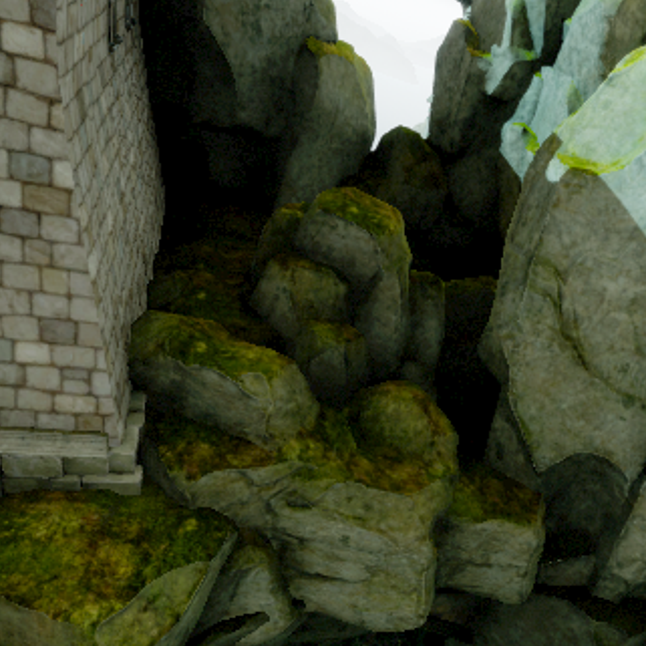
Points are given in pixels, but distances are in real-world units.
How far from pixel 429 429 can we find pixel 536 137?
33.9 ft

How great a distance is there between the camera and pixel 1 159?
30.8 ft

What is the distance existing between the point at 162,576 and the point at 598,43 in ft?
52.5

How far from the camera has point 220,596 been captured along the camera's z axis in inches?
413

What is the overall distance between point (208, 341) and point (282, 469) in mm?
2783

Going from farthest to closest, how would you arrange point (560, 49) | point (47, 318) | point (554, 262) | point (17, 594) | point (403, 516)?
point (560, 49), point (554, 262), point (403, 516), point (47, 318), point (17, 594)

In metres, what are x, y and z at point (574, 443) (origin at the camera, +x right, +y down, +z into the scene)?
(4.83, 2.30, 11.56)

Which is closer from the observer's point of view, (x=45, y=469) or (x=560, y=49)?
(x=45, y=469)

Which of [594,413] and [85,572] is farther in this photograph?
[594,413]

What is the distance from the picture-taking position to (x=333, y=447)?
11762 millimetres

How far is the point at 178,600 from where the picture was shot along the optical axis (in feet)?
30.5

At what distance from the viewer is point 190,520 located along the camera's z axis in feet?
33.9

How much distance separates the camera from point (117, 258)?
39.8 ft

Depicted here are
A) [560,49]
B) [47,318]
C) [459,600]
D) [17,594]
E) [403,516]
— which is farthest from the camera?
[560,49]

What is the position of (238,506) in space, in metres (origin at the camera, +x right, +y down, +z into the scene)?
(-1.37, 3.11, 10.85)

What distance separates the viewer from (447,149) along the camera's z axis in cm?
2069

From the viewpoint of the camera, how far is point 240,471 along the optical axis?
10822mm

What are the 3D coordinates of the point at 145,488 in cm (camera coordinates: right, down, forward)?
(-282, 277, 1095)

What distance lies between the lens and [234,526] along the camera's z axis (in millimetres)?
10638

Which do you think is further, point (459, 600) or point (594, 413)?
point (459, 600)

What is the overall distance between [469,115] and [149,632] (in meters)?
16.6

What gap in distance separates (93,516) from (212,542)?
1763 mm

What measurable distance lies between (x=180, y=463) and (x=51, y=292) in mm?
3104
